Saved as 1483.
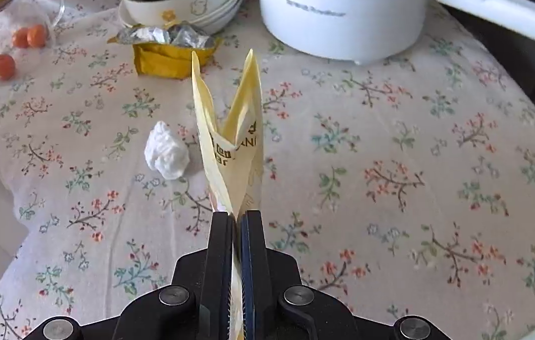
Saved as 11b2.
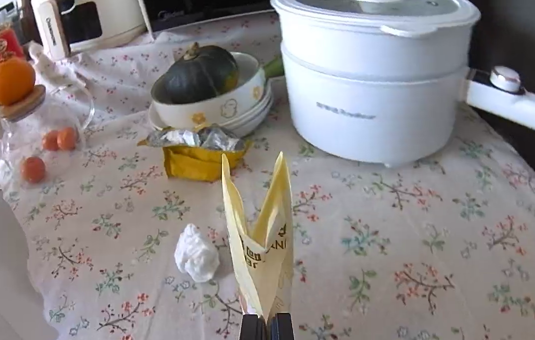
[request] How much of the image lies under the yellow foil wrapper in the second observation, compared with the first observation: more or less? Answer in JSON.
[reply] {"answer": "less"}
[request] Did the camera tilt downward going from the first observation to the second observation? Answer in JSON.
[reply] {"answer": "no"}
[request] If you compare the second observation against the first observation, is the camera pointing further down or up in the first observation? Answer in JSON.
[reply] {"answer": "down"}
